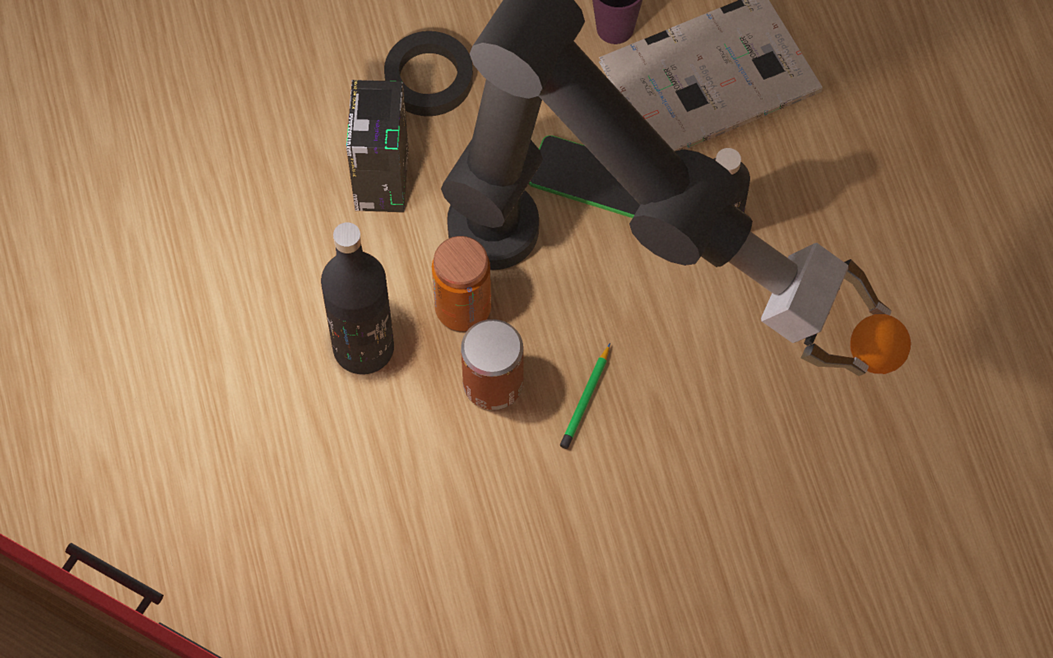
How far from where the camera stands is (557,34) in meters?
2.443

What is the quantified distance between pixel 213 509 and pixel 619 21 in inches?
32.02

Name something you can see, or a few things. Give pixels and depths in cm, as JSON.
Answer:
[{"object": "book", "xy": [712, 72], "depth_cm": 301.3}, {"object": "jar", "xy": [461, 283], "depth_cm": 275.0}]

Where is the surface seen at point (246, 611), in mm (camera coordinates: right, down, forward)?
(-328, 331, 2716)

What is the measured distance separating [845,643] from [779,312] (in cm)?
41.1

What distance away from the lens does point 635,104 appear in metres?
2.993

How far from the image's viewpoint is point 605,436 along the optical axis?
2810 mm

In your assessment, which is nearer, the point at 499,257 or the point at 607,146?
the point at 607,146

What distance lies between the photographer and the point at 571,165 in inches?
116.48

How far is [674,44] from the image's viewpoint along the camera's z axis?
3032 mm

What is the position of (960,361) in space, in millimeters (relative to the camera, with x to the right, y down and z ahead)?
(534, 40, 2853)

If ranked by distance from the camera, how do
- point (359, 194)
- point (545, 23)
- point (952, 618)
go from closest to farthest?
point (545, 23) < point (952, 618) < point (359, 194)

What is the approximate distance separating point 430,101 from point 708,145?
36.2 centimetres

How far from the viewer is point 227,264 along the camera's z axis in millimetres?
2908

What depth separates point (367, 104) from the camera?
2816mm

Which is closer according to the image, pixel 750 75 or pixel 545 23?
pixel 545 23

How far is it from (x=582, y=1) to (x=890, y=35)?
1.341 ft

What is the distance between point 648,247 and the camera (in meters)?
2.590
